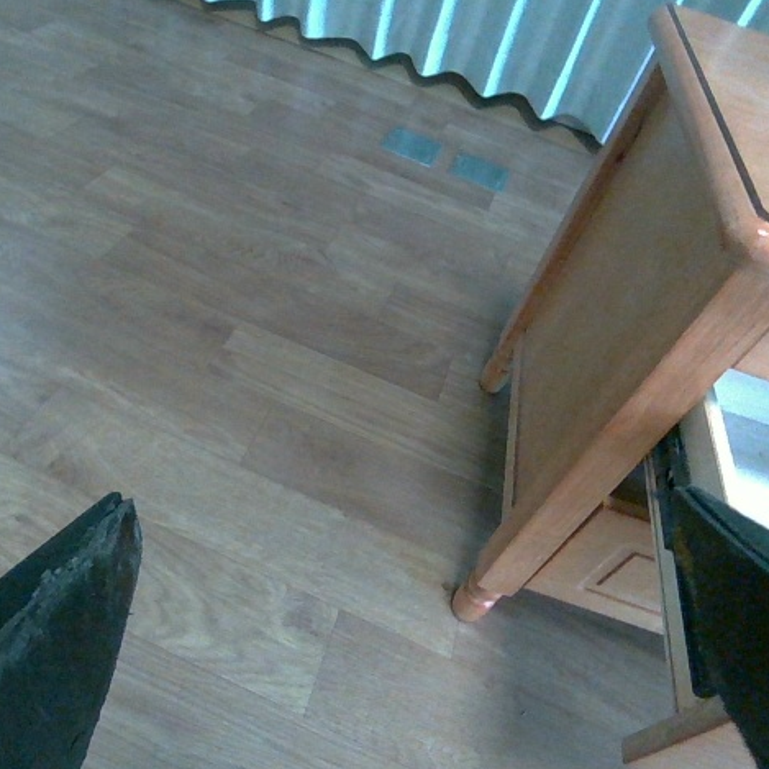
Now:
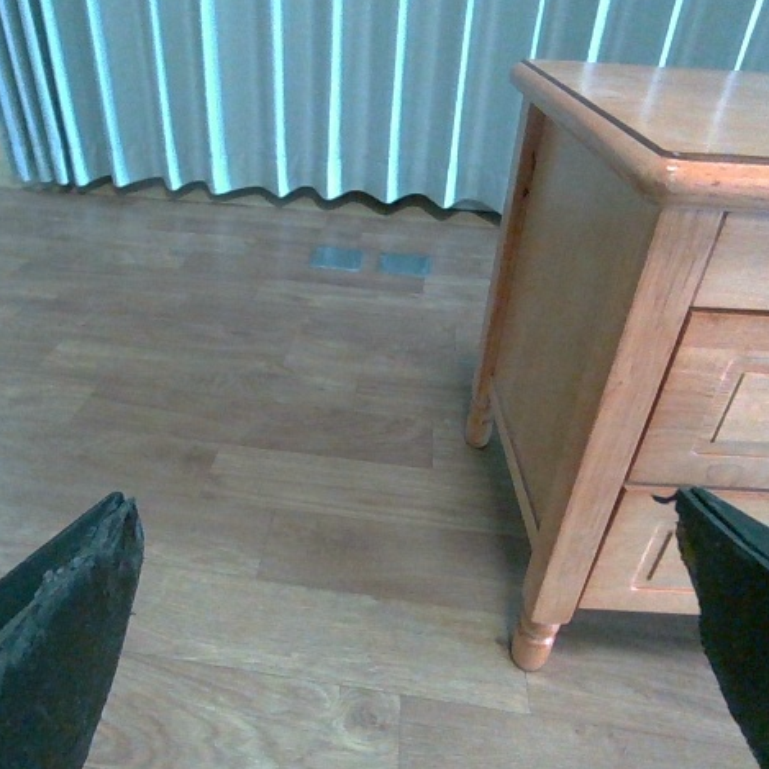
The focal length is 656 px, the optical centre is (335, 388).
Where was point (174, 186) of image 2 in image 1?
[265, 16]
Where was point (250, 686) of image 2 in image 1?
[207, 563]
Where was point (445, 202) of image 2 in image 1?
[544, 112]
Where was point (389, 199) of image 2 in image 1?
[486, 92]
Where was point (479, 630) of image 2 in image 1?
[430, 571]
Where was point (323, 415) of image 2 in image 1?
[349, 317]
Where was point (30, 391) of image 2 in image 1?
[69, 213]
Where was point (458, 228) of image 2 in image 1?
[549, 145]
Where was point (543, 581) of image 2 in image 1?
[499, 557]
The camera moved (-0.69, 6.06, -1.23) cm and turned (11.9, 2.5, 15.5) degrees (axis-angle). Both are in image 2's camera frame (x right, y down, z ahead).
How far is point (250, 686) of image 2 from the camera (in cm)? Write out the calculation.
Same point in image 1: (207, 563)
Lens distortion: small
Without the rotation = (207, 563) rotated by (-11.9, -2.5, -15.5) degrees = (241, 756)
Disparity in y = 756 − 686 = 70 px
Pixels from centre = 756 − 388 = 368 px
Depth = (focal length × move down − pixels from centre × move ahead) ÷ disparity = (656 × 6.06 − 368 × (-1.23)) ÷ 70 = (3975.36 − (-452.64)) ÷ 70 = 4428 ÷ 70 = 63.3 cm
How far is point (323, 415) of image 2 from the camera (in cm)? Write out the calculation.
Same point in image 1: (349, 317)
Lens distortion: small
Without the rotation = (349, 317) rotated by (-11.9, -2.5, -15.5) degrees = (320, 455)
Disparity in y = 455 − 415 = 40 px
Pixels from centre = 455 − 388 = 67 px
Depth = (focal length × move down − pixels from centre × move ahead) ÷ disparity = (656 × 6.06 − 67 × (-1.23)) ÷ 40 = (3975.36 − (-82.41)) ÷ 40 = 4057.77 ÷ 40 = 101.4 cm
